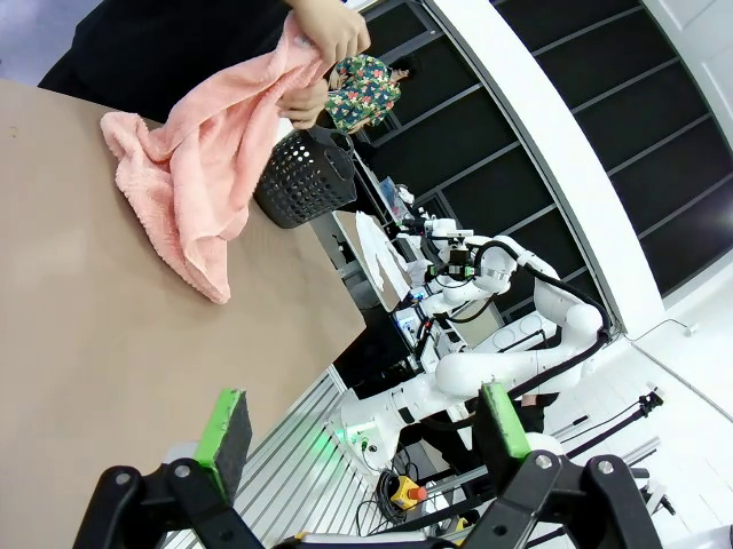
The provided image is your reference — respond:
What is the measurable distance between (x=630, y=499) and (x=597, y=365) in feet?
16.192

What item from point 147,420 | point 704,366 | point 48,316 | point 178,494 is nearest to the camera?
point 178,494

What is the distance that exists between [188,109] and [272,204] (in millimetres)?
456

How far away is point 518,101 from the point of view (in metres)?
4.222

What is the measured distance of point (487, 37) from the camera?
4.152 meters

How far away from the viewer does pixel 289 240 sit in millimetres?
1032

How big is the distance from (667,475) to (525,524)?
3.101m

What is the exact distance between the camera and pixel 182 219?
1.750ft

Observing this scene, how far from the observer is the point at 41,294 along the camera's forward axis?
1.087ft

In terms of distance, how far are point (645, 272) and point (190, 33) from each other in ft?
16.662

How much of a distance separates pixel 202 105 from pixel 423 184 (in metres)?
4.518

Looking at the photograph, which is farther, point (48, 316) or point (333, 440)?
point (333, 440)

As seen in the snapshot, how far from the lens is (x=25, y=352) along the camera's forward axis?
0.286 meters

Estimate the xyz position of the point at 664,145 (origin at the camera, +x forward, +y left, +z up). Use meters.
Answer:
(3.812, -3.540, 1.601)

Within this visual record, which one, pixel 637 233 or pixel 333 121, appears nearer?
pixel 333 121

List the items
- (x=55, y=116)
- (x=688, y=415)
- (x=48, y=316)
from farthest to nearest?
(x=688, y=415)
(x=55, y=116)
(x=48, y=316)

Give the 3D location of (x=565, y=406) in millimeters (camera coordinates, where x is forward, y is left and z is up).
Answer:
(3880, -2101, -1317)

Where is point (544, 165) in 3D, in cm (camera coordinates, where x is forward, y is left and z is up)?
(434.5, -206.3, 133.4)

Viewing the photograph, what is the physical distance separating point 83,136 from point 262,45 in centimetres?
39.1

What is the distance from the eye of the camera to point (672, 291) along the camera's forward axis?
13.335 feet

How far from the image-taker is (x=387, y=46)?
4.569m

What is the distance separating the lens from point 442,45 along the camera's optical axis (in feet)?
14.630
